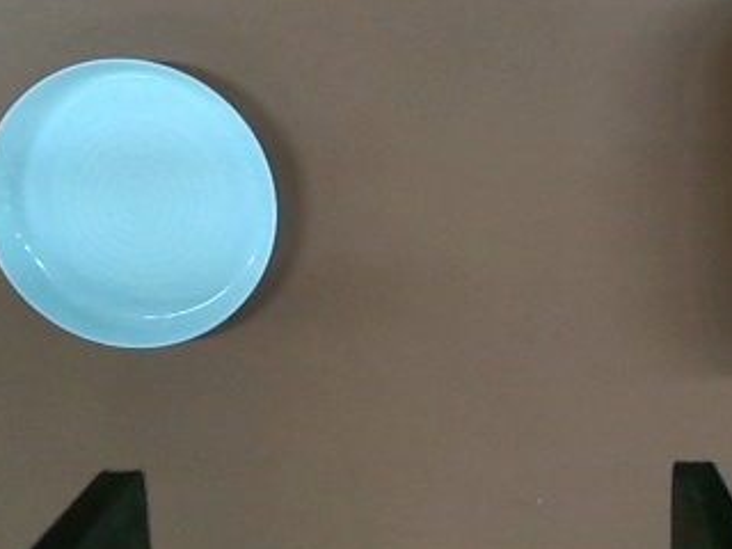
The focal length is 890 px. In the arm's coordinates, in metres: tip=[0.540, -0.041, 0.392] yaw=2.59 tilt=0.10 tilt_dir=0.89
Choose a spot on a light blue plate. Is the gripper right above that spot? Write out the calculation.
Light blue plate: at (126, 179)
Spot straight below the gripper: (462, 130)
Gap right in the image ~ -0.213 m
Gap up in the image ~ -0.026 m
Image right, in the arm's axes = (cos(yaw), sin(yaw)) = (cos(2.59), sin(2.59)) = (-0.852, 0.524)
Image up, in the arm's axes = (-sin(yaw), cos(yaw)) = (-0.524, -0.852)
Move = gap right * image right + gap up * image up = -0.213 * (-0.852, 0.524) + (-0.026) * (-0.524, -0.852) = (0.195, -0.089) m
New position = tip + move = (0.540, -0.041) + (0.195, -0.089) = (0.735, -0.130) m
Distance to move = sqrt(0.195**2 + (-0.089)**2) = 0.214 m
Lined up (within 0.02 m)? 0.214 >= 0.02, so no
